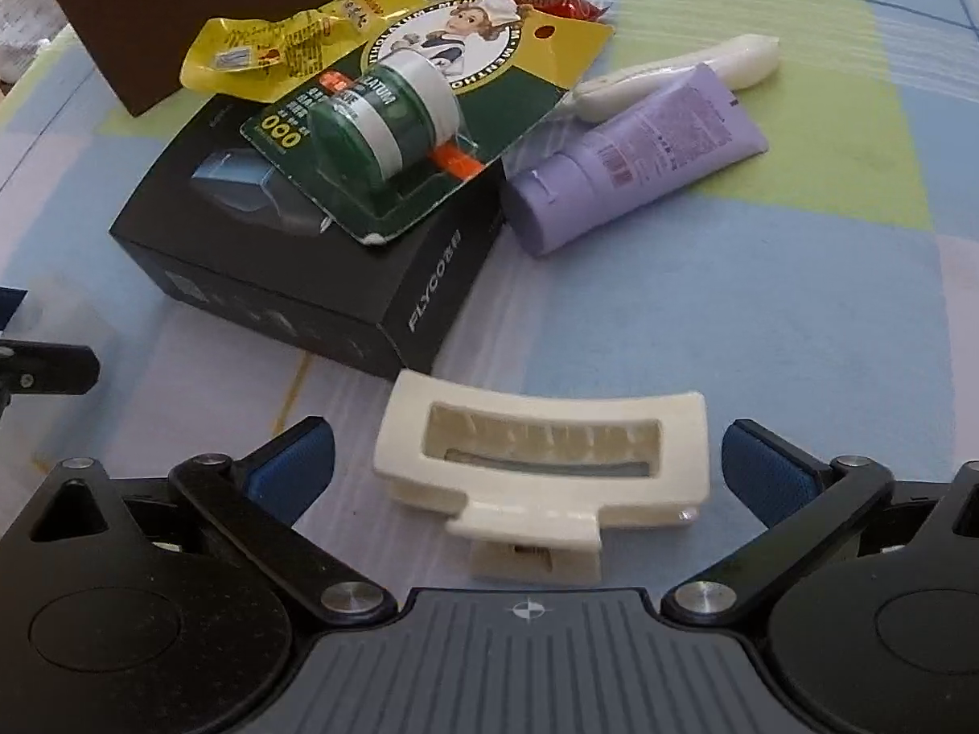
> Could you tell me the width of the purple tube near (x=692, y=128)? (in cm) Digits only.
3.2
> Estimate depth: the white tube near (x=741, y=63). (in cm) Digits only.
24.1
